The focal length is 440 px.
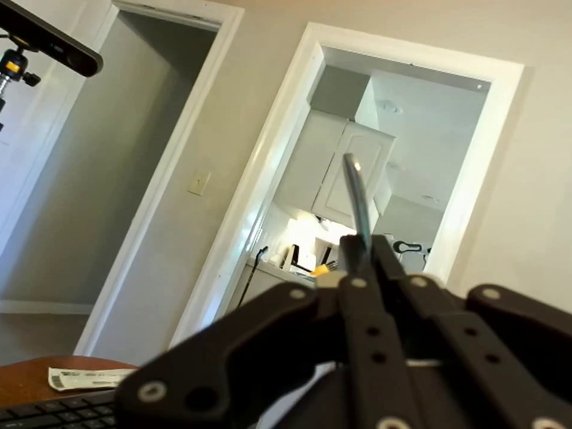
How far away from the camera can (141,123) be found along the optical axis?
3081mm

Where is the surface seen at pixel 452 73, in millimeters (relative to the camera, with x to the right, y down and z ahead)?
(725, -615, 1917)

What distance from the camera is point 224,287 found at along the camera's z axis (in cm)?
206.0

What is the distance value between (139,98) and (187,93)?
0.494 metres

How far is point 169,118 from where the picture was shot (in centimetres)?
332.4

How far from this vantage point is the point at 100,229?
317.4 cm

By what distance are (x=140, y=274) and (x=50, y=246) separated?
111.2 centimetres

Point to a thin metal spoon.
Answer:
[357, 190]

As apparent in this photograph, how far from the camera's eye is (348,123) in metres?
2.957

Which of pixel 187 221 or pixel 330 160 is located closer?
pixel 187 221

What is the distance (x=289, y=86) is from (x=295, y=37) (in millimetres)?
254

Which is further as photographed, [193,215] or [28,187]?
[28,187]

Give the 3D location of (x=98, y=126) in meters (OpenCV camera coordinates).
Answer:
(-1.191, -0.557, 2.760)

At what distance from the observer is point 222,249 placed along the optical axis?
2000mm

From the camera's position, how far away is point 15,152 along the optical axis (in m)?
2.340

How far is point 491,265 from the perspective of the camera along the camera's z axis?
68.33 inches

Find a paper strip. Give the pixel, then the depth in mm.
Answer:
(88, 378), 473 mm

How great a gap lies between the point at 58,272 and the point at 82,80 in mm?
1326

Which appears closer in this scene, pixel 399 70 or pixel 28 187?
pixel 399 70
